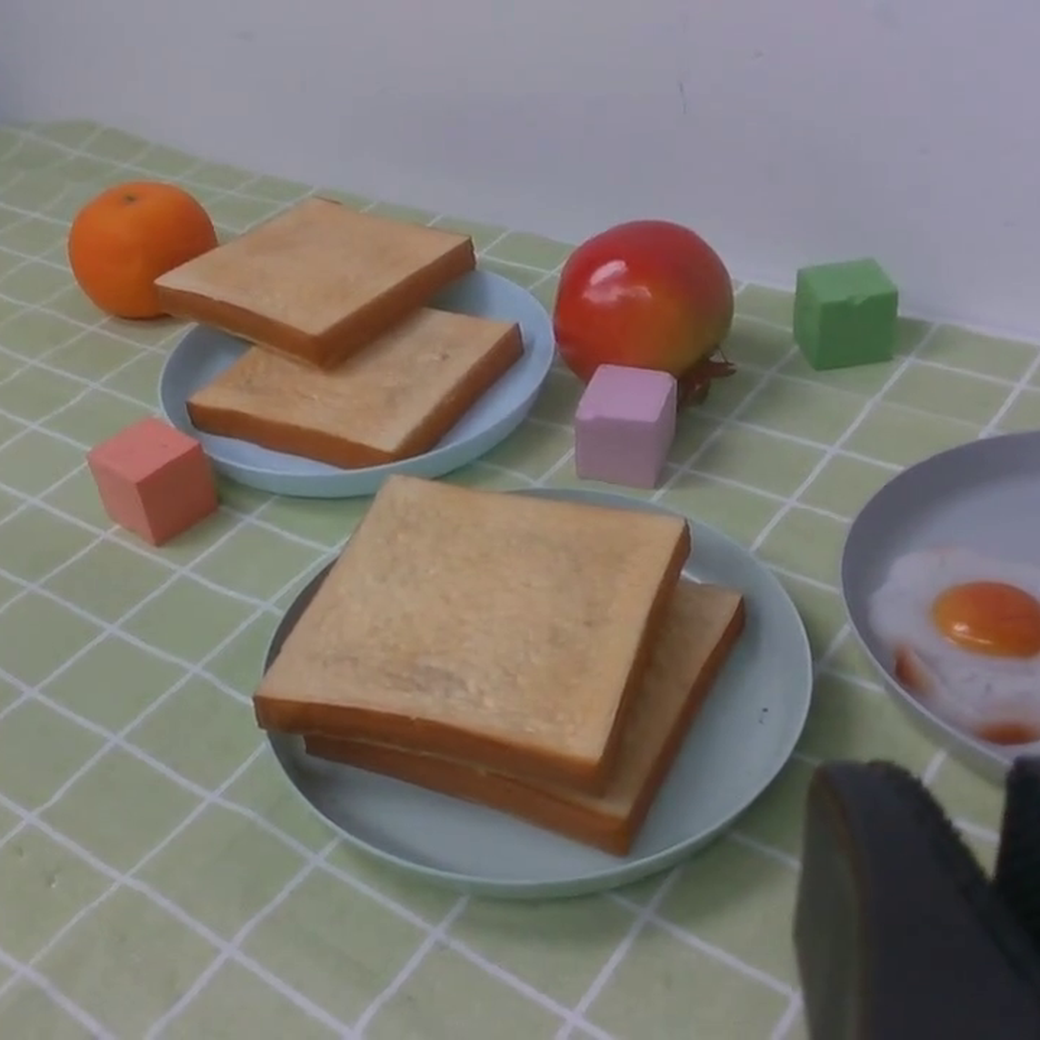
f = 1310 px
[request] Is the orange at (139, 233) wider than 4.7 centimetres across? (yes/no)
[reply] Yes
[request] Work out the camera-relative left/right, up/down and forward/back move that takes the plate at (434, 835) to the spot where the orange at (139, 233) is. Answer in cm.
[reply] 14.9 centimetres to the left / 25.2 centimetres up / 25.6 centimetres forward
